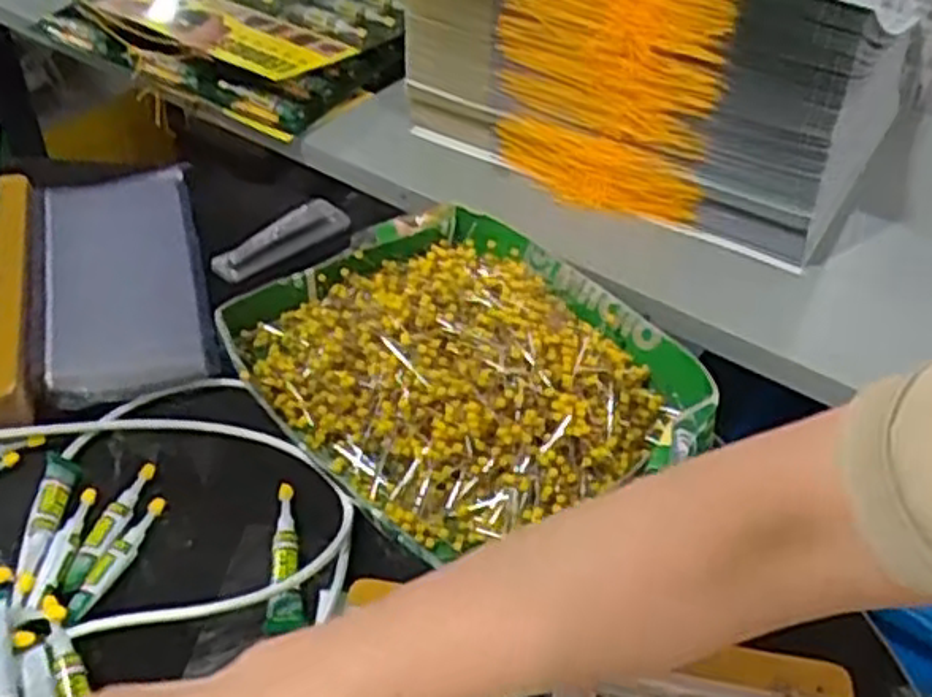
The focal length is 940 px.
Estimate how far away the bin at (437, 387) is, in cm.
56.4
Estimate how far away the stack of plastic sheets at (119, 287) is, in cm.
62.3
